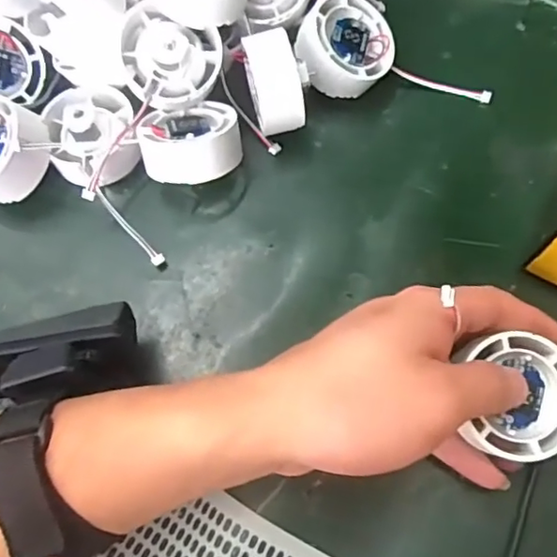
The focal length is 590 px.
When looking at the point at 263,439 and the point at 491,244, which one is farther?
the point at 491,244

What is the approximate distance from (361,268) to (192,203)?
10.5 centimetres

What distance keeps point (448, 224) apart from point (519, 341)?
86mm

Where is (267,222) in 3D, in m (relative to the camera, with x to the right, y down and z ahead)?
(-0.006, -0.032, 0.332)

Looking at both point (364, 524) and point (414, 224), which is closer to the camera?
point (364, 524)

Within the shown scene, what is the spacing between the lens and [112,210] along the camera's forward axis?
0.331 m

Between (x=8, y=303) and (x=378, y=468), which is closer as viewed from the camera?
(x=378, y=468)

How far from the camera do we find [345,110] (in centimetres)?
35.3

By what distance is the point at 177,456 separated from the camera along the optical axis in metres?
0.214

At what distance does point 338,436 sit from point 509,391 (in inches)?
3.23

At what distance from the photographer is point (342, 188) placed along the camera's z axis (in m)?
0.332

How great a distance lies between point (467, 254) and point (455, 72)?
121mm

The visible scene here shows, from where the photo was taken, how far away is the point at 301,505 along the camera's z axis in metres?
0.270

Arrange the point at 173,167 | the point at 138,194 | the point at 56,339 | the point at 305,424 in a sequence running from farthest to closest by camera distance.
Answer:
the point at 138,194, the point at 173,167, the point at 56,339, the point at 305,424

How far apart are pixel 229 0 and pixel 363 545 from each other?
0.273 m

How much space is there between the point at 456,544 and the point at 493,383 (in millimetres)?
90

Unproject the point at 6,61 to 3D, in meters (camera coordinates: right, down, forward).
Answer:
(-0.156, -0.124, 0.336)

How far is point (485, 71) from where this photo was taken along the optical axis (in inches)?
14.02

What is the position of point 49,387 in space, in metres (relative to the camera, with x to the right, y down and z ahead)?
(-0.097, 0.046, 0.250)

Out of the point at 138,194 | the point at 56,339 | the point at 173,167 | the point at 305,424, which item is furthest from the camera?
the point at 138,194

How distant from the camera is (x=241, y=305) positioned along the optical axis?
31.5 centimetres

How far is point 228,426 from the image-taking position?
0.214 meters

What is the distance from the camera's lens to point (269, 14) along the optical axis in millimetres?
338
